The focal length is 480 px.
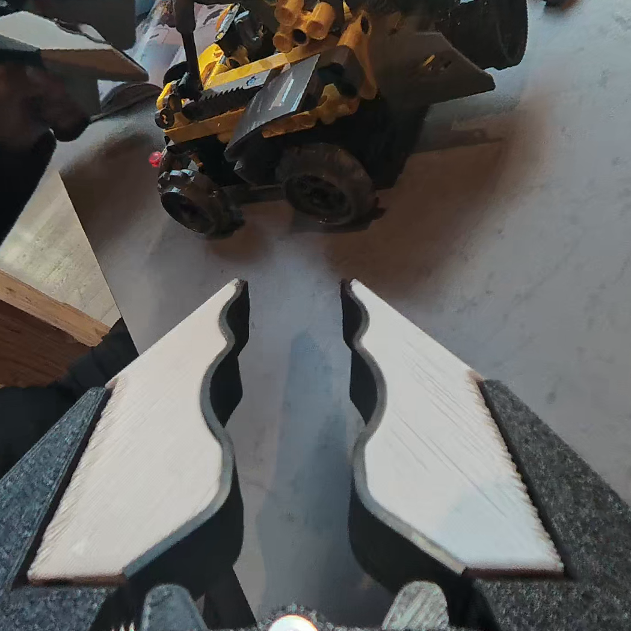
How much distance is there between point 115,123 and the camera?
1.410 ft

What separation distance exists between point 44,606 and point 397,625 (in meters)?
0.04

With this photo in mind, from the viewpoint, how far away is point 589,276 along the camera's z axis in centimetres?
14.2

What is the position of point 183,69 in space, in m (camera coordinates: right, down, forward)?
(-0.064, -0.116, 0.233)

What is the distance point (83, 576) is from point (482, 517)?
55mm

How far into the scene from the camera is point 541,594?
61 millimetres

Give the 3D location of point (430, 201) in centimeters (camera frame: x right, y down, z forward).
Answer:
(4.3, -4.3, 18.8)

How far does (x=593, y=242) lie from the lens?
146 millimetres

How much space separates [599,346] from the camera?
131 mm

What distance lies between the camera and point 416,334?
111 millimetres

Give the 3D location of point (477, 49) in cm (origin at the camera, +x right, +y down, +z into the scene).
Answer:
(5.4, -9.0, 17.1)

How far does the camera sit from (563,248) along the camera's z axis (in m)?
0.15

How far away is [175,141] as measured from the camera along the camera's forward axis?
0.782 feet

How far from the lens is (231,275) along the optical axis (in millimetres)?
232
